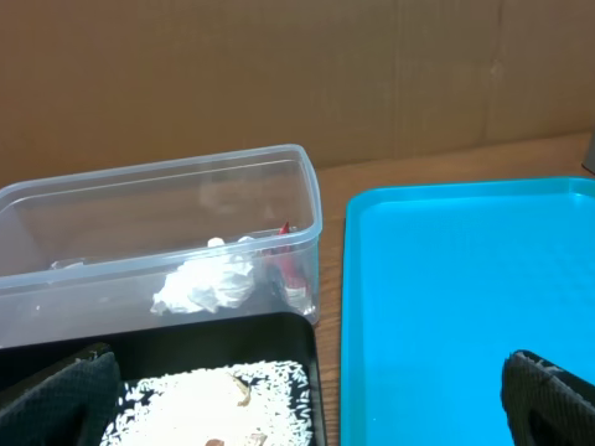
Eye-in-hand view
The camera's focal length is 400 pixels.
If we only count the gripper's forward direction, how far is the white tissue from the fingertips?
About 16.6 cm.
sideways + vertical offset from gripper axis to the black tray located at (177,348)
It's 9.6 cm left and 13.5 cm down.
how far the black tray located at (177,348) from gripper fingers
Roughly 22.3 cm.
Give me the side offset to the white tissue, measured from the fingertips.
Approximately 7.2 cm left.
